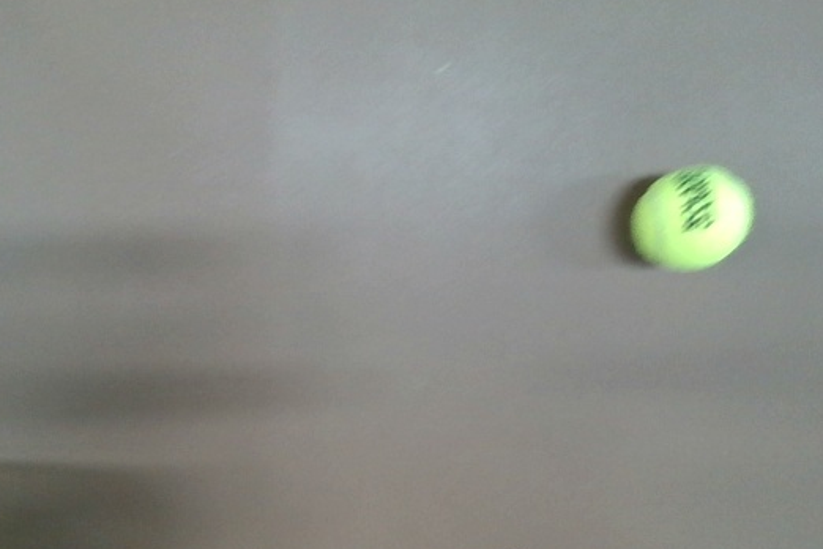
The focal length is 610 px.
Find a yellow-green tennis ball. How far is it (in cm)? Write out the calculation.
Pixel: (691, 220)
Edge pixels: (692, 168), (692, 270)
Apparent span = 270 − 168 = 102 px
Real span ≈ 6.6 cm
Distance from the camera = focal length × real span ÷ apparent span = 610 × 6.6 ÷ 102 = 39.5 cm
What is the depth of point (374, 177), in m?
0.411
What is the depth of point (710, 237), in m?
0.382
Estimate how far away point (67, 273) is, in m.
0.404
